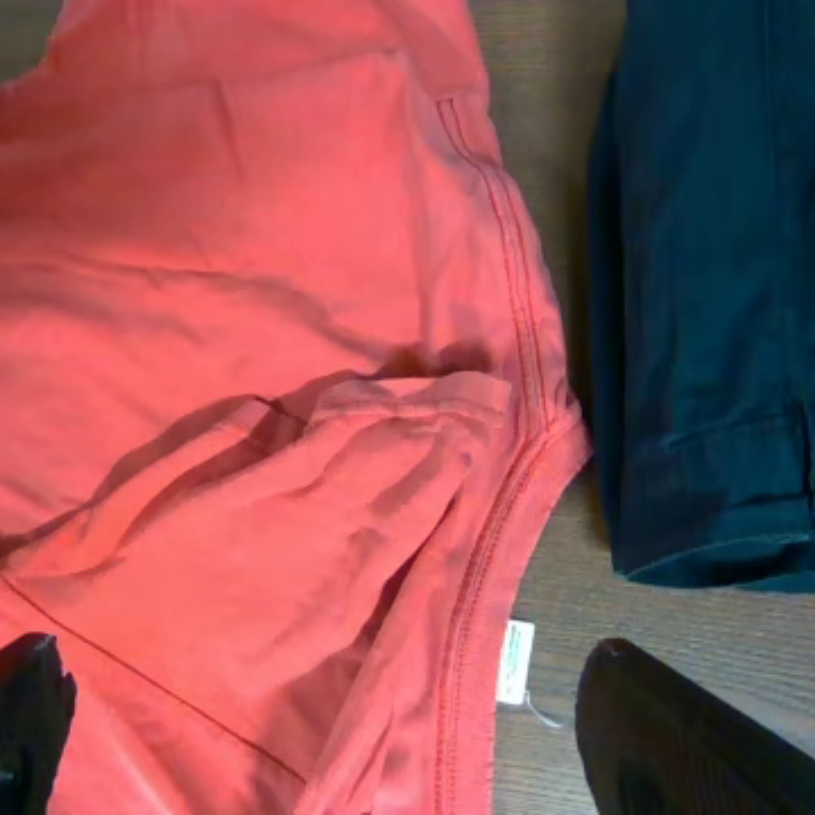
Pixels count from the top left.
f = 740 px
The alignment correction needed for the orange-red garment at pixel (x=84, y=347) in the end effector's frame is 11.2 cm to the left and 4.6 cm down.
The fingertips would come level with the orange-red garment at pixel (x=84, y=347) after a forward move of 24.9 cm.
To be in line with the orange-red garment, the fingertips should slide 11.2 cm to the left.
